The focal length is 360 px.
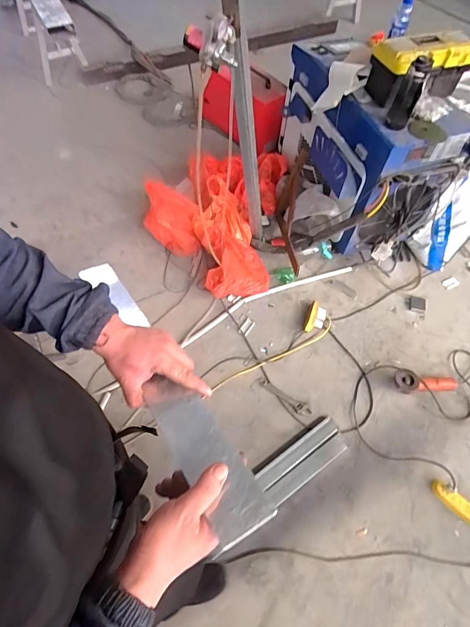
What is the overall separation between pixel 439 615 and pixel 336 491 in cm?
45.3

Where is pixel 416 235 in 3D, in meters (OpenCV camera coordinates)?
(0.899, -0.387, 1.777)

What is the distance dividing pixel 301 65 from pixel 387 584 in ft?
6.624

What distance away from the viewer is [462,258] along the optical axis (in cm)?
182.0

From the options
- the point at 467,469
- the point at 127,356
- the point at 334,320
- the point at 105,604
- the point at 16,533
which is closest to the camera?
the point at 16,533

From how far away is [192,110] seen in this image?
7.573 ft

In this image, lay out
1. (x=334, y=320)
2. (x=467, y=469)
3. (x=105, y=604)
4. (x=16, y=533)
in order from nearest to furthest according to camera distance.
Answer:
(x=16, y=533)
(x=105, y=604)
(x=467, y=469)
(x=334, y=320)

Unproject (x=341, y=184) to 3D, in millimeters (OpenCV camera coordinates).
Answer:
(441, -533, 1483)

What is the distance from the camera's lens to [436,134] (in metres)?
1.243

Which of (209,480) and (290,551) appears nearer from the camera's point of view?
(209,480)

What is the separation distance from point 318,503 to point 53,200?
207.2 centimetres

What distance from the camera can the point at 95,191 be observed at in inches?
80.29

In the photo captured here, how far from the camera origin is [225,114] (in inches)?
82.40

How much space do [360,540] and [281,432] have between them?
1.462 feet

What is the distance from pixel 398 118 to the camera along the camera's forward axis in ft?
4.218

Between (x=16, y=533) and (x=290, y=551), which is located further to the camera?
(x=290, y=551)

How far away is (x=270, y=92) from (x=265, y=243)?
0.803 meters

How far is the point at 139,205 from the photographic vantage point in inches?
74.98

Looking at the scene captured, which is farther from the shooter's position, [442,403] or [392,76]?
[442,403]

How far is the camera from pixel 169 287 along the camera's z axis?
1764 mm

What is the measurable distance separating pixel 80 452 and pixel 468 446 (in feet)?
5.144

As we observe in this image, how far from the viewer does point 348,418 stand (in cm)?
143.1

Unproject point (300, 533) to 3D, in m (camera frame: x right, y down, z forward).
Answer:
(0.234, 0.782, 1.279)
